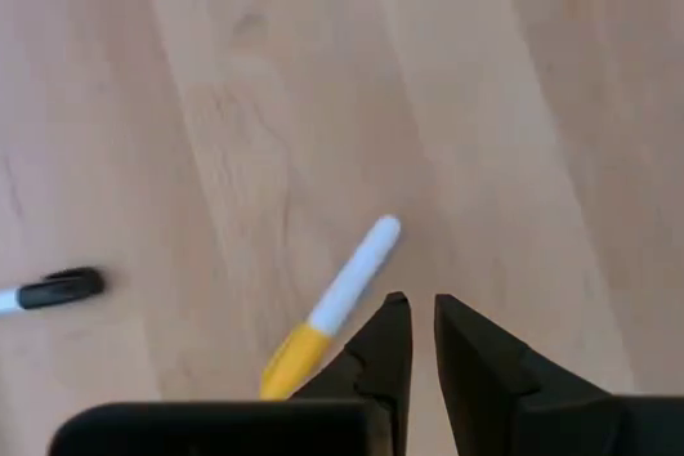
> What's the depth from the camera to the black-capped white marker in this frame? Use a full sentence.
The z-distance from the camera to the black-capped white marker is 18.9 centimeters.
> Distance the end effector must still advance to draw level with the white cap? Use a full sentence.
Ignoring sideways offset, the white cap is ahead of the fingertips along the approach axis by 5.1 centimeters.
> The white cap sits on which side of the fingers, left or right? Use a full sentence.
With the gripper as reference, the white cap sits to the left.
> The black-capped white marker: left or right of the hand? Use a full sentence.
Relative to the end effector, the black-capped white marker falls on the left.
